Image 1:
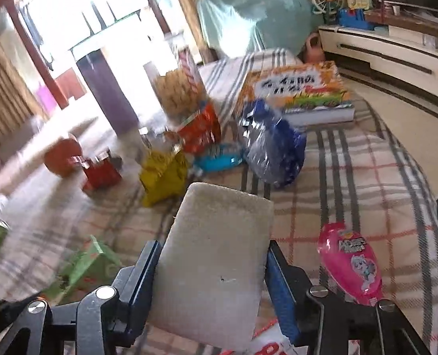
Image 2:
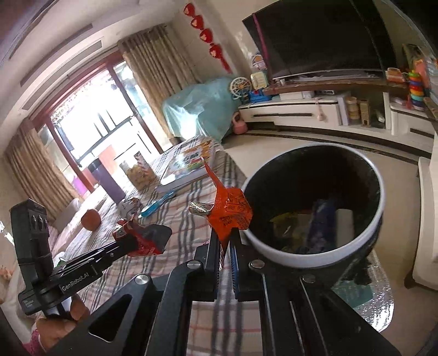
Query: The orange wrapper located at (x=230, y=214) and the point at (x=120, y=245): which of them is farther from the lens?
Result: The point at (x=120, y=245)
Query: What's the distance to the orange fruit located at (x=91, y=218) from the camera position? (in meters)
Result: About 0.505 m
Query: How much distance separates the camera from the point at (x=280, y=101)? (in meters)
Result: About 1.302 m
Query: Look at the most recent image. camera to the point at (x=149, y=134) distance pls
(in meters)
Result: About 2.452 m
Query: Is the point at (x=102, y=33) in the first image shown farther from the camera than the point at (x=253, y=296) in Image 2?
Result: Yes
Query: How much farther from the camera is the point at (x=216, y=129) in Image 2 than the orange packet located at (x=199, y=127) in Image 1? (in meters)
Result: 1.504 m
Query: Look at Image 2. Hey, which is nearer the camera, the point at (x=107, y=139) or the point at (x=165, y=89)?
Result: The point at (x=165, y=89)
